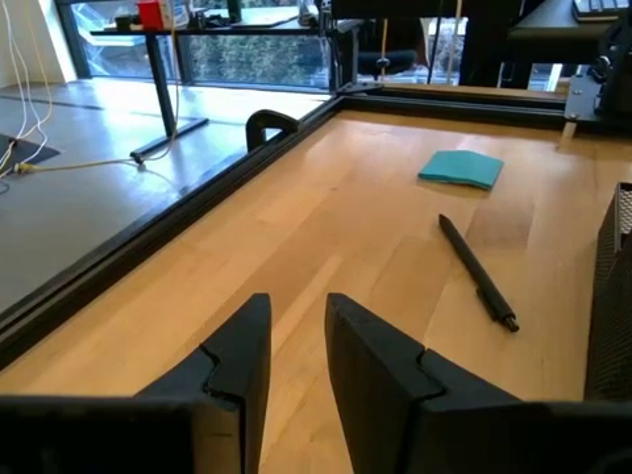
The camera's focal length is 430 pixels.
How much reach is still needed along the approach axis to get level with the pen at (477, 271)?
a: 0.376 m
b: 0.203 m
b: 0.203 m
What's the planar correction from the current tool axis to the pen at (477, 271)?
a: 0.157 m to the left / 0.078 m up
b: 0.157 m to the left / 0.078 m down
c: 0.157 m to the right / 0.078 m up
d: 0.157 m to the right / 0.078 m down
d: 0.157 m to the right / 0.078 m down
